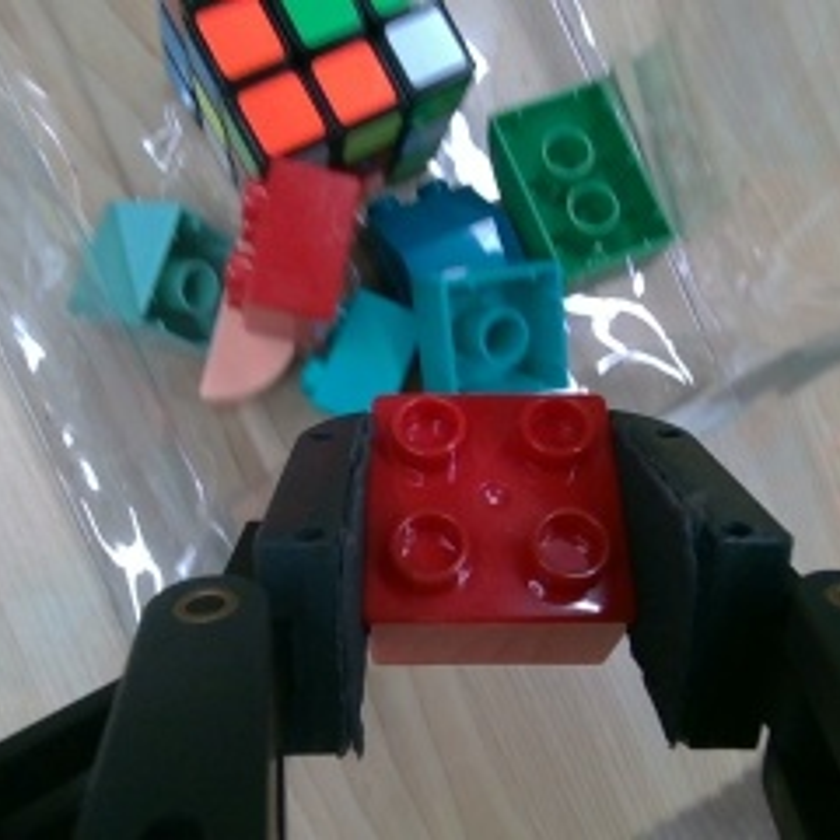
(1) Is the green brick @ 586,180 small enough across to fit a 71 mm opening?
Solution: yes
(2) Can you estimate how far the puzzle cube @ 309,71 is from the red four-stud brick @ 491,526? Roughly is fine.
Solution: 122 mm
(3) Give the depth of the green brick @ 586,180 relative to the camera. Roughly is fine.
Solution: 196 mm
